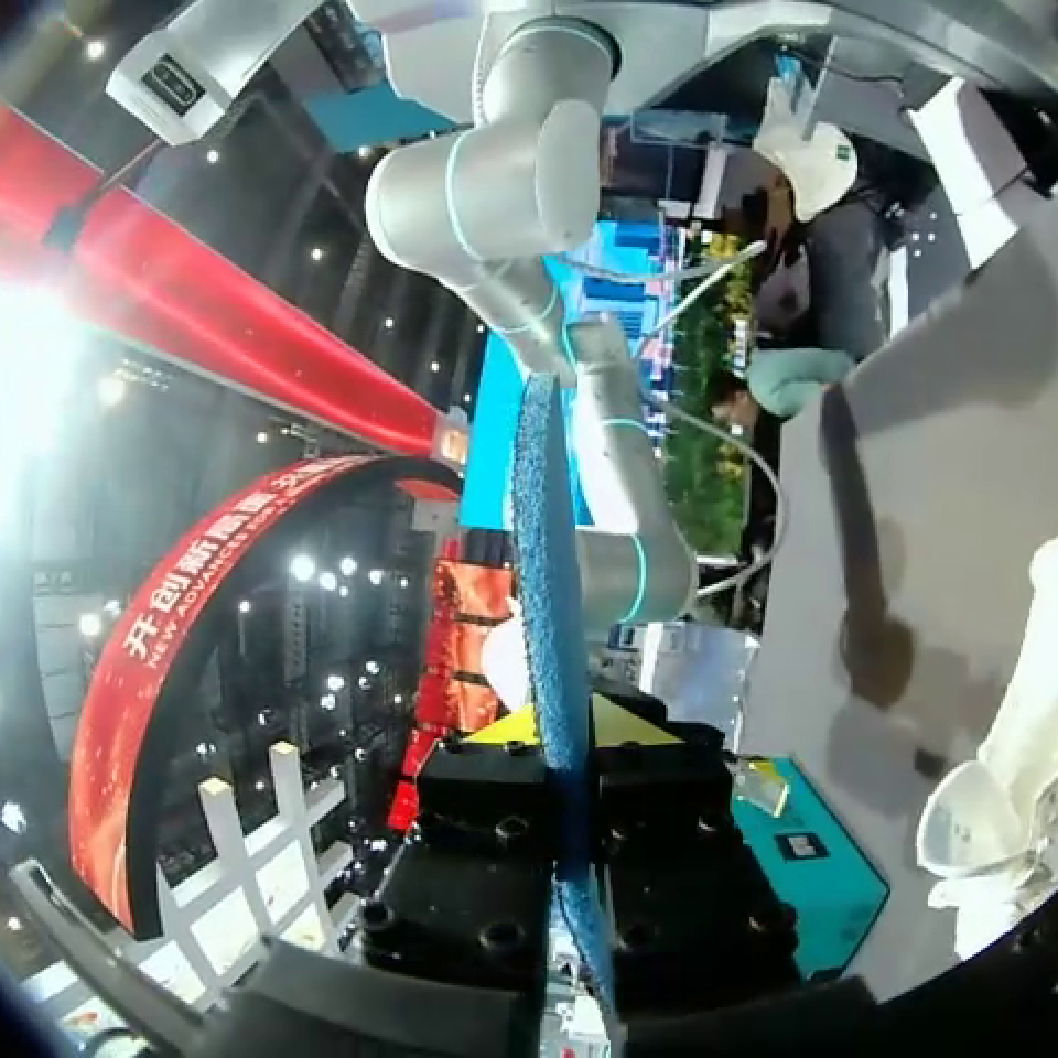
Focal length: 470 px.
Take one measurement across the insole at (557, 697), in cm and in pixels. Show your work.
True size ≈ 1.1 cm
Endpoints: (533, 700), (591, 695)
Size in pixels = √((591 − 533)² + (700 − 695)²) = 58 px
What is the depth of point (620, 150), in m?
3.847
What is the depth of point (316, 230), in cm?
408.6
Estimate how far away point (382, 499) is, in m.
6.362
